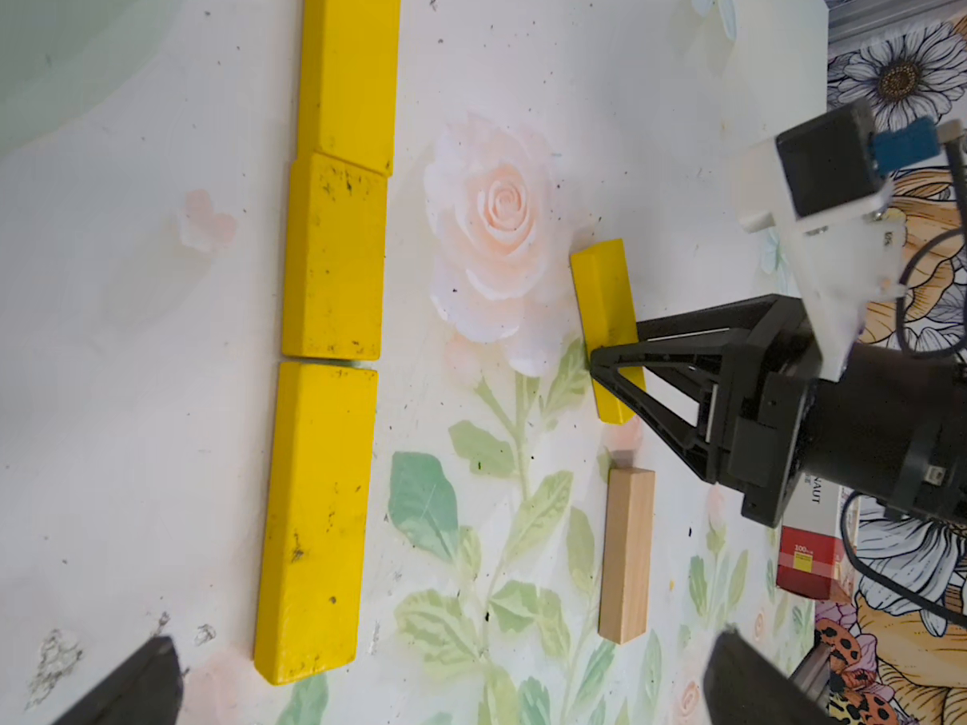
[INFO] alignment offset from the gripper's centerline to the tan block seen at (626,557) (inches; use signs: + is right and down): [3.8, 5.2]
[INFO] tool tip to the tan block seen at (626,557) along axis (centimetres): 15.4
